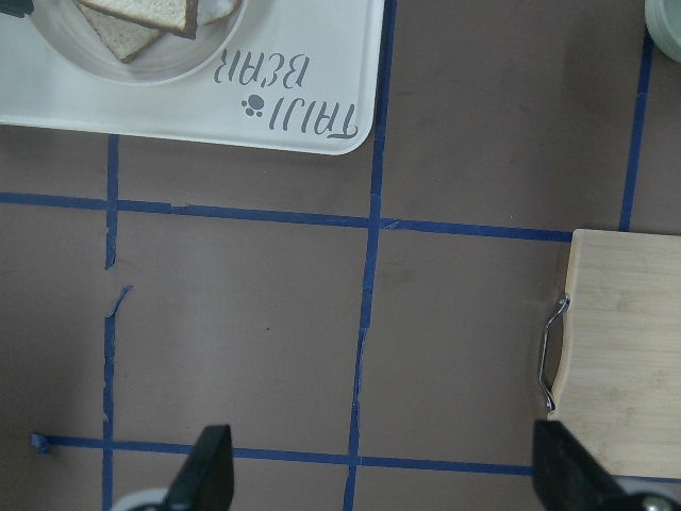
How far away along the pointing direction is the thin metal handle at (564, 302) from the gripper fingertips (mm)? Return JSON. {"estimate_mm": 307}
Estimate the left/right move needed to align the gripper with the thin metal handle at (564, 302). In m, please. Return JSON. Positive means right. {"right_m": 0.196}
